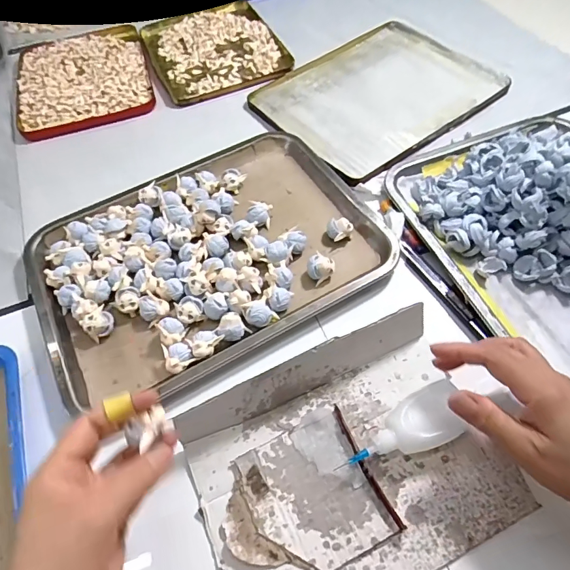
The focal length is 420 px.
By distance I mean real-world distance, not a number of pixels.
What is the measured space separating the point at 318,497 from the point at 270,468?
0.04 meters

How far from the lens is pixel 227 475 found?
1.104 ft

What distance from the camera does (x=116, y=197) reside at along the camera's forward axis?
486 millimetres

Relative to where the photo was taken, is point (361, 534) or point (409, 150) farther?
point (409, 150)

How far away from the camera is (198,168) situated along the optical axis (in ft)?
1.65

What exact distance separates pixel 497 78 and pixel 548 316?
0.36m

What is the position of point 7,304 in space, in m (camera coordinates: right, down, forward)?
(-0.291, 0.021, 0.442)

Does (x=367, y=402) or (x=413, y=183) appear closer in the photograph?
(x=367, y=402)

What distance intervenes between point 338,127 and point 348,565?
48.1 cm

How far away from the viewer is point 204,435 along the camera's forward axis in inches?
13.76

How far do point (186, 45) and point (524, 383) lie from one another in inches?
26.53

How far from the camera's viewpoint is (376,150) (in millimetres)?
524

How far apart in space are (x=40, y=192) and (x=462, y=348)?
20.33 inches

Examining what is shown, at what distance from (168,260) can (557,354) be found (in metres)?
0.37

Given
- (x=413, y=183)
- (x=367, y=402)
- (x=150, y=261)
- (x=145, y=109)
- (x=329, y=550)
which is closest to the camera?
(x=329, y=550)

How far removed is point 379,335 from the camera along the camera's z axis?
0.36 m

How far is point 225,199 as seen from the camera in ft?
1.55

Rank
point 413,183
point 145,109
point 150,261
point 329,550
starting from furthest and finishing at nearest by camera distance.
point 145,109 → point 413,183 → point 150,261 → point 329,550

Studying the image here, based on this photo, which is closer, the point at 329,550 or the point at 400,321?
the point at 329,550

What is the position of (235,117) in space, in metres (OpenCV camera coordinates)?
(-0.068, -0.230, 0.579)

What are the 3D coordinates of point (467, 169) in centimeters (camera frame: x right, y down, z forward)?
(20.4, -12.9, 47.0)

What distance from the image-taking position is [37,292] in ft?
1.38

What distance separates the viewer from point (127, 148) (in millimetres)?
577
